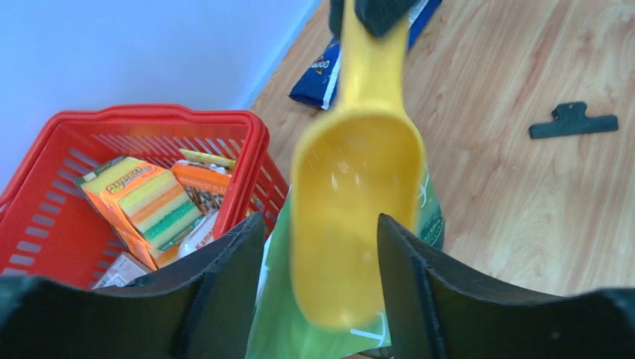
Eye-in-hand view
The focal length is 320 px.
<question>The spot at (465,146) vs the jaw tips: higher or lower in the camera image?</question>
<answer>Higher</answer>
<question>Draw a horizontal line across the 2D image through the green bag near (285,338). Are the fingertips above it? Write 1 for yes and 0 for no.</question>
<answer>1</answer>
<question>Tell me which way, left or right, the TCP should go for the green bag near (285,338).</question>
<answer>Left</answer>
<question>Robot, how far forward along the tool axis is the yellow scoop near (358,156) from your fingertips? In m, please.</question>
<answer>~0.017 m</answer>
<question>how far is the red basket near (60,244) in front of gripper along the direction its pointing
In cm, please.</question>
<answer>~11.7 cm</answer>
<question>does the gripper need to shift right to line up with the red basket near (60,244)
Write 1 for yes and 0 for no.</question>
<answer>0</answer>
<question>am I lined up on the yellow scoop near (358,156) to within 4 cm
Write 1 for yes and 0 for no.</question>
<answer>1</answer>
